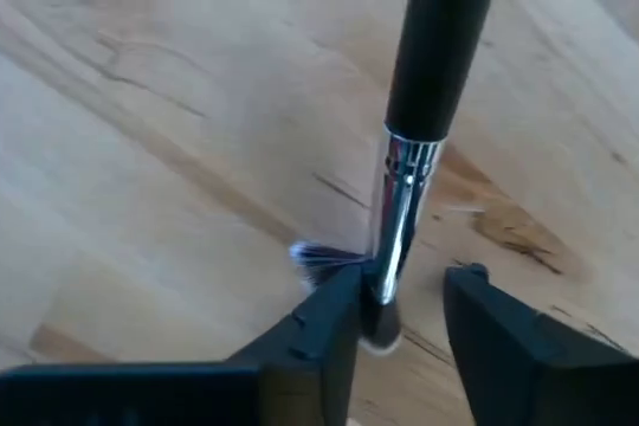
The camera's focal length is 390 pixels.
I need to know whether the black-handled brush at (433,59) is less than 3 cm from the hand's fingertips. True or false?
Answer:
false
